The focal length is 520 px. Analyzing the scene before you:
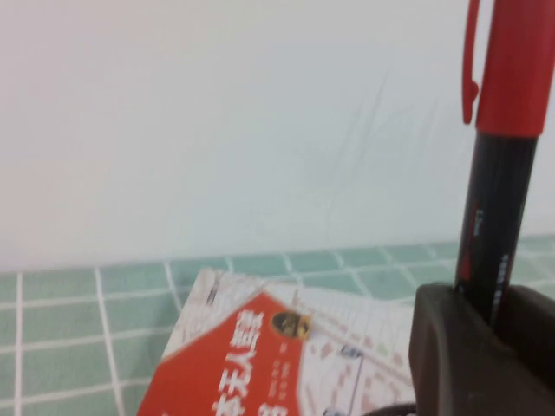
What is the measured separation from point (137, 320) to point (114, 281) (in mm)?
47

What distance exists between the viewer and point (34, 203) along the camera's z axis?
347mm

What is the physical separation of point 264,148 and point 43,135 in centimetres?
14.8

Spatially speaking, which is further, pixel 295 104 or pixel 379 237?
pixel 379 237

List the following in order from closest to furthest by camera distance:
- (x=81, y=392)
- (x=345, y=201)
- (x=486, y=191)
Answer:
(x=486, y=191) < (x=81, y=392) < (x=345, y=201)

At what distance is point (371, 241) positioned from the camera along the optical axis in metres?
0.49

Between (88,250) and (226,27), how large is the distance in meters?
0.18

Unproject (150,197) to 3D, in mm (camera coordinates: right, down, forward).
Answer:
(-86, -12, 373)

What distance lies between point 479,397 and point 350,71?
335 mm

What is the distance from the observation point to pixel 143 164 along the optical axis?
1.171 ft

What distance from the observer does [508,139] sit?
0.09 meters

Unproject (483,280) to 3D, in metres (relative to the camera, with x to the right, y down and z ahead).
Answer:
(0.042, 0.013, 0.104)

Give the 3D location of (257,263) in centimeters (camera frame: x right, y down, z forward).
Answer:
(-1.2, 4.1, 43.2)

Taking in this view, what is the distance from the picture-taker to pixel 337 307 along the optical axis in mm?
388

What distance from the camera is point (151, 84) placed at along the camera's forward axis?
33.0 cm

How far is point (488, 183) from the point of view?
0.320ft

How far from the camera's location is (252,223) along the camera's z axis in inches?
16.54

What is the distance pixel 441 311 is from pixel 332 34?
296 mm

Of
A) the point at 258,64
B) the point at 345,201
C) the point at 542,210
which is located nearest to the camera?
the point at 258,64

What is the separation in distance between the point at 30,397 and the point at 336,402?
16.8 cm

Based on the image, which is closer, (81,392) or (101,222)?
(81,392)

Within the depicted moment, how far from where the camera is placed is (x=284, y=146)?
1.281 feet

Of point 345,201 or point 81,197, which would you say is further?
point 345,201
